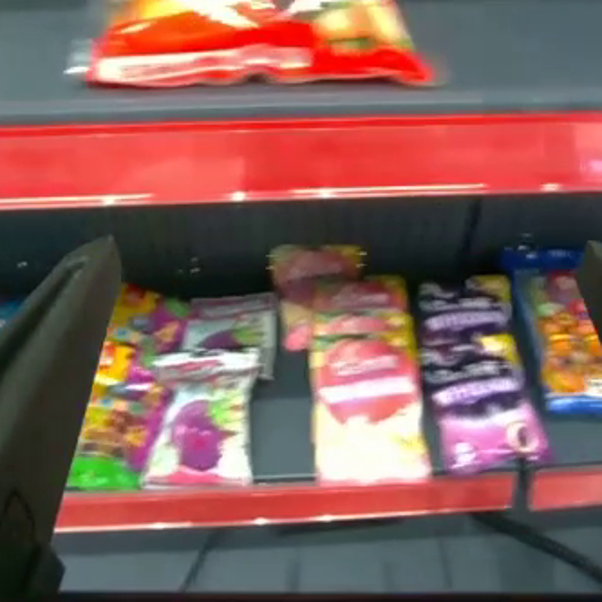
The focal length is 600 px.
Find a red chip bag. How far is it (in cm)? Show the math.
Position in the image: (226, 15)
Endpoints: (109, 18), (400, 18)
Apparent size = 400 - 109 = 291 px
True size ~ 15.1 cm
Depth = focal length * true size / apparent size = 600 * 15.1 / 291 = 31.1 cm
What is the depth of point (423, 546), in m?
0.921
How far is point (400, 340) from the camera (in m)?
0.659
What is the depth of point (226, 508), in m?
0.592
